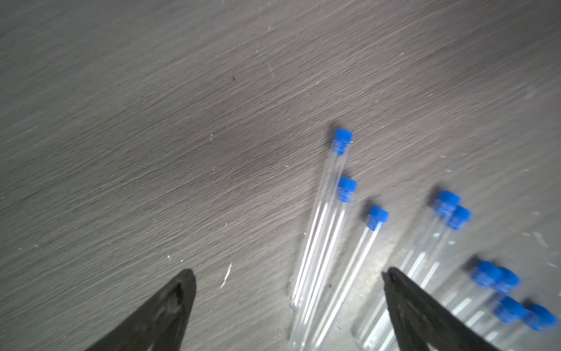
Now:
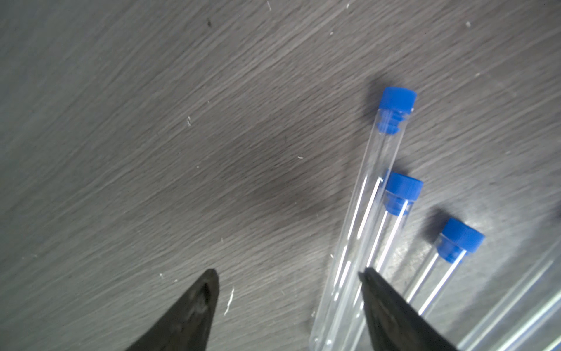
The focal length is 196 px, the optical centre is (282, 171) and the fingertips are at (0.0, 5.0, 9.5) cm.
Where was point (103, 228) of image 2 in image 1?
[120, 217]
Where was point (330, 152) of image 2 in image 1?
[305, 163]
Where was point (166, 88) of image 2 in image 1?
[197, 113]
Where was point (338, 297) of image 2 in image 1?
[308, 265]
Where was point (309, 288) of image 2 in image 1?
[289, 258]
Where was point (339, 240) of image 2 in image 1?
[309, 222]
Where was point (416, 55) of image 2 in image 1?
[353, 113]
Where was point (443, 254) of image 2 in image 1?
[370, 226]
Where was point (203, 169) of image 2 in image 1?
[218, 171]
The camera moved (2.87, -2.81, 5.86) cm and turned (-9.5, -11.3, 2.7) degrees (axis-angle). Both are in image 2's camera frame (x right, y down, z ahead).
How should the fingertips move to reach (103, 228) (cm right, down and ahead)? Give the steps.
Same point in image 1: (120, 217)
Lens distortion: small
With the camera's turn undone = (120, 217) rotated by (9.5, 11.3, -2.7) degrees = (181, 186)
Shift in x = 181 - 103 = 78 px
Pixels from centre = 181 - 282 = -101 px
Depth = (focal length × move right - pixels from centre × move ahead) / shift = (196 × 2.87 - (-101) × 5.86) / 78 = (562.52 - (-591.86)) / 78 = 1154.38 / 78 = 14.8 cm
Right of the camera ≈ -13.5 cm
Down from the camera ≈ 4.0 cm
From the fingertips = (right, down, depth) - fingertips = (-13.5, 4.0, 14.8) - (0.0, 5.0, 9.5) = (-13.5, -1.0, 5.3) cm
Would closing now pinch that exact spot? no
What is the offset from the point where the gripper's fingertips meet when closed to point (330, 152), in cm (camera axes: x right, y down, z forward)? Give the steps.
Same point in image 1: (305, 163)
Lens distortion: small
With the camera's turn undone = (305, 163) rotated by (9.5, 11.3, -2.7) degrees = (345, 127)
Shift in y = 127 - 152 = -25 px
Pixels from centre = 127 - 171 = -44 px
Depth = (focal length × move down - pixels from centre × move ahead) / shift = (196 × (-2.81) - (-44) × 5.86) / (-25) = (-550.76 - (-257.84)) / (-25) = -292.92 / (-25) = 11.7 cm
Right of the camera = (x - centre x) × depth / focal length = (330 - 282) × 11.7 / 196 = 2.9 cm
Down from the camera = (y - centre y) × depth / focal length = (152 - 171) × 11.7 / 196 = -1.1 cm
From the fingertips = (right, down, depth) - fingertips = (2.9, -1.1, 11.7) - (0.0, 5.0, 9.5) = (2.9, -6.1, 2.2) cm
Would closing now pinch that exact spot? no
